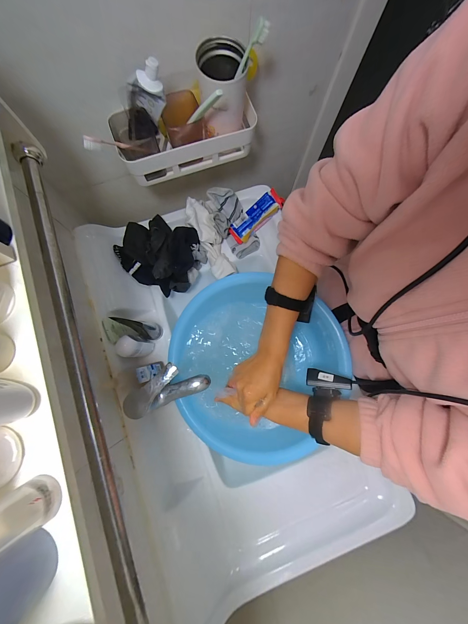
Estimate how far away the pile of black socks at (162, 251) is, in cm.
54.7
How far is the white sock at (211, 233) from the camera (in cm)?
57.3
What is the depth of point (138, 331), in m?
0.499
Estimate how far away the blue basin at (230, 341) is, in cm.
51.3
